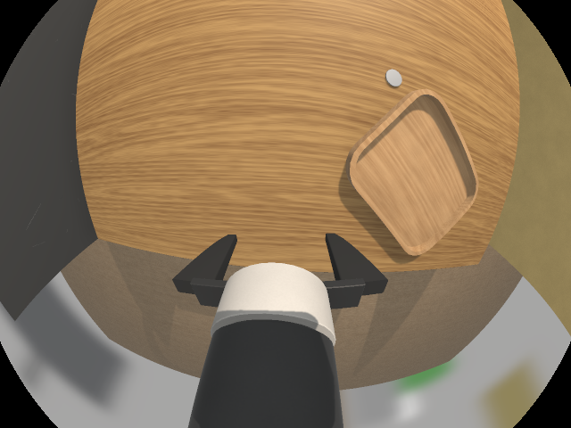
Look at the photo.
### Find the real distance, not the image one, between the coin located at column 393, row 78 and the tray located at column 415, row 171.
11.2cm.

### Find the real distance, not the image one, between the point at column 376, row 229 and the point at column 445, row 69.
23.9cm.

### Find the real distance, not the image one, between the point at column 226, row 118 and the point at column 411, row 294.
195.7cm.

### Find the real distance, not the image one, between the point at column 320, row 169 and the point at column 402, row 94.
13.3cm.

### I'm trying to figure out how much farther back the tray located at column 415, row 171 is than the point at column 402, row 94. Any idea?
3.3cm.

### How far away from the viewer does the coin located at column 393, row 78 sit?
15.1cm.

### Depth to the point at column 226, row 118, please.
18.2cm.

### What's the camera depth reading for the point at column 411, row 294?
143.7cm.

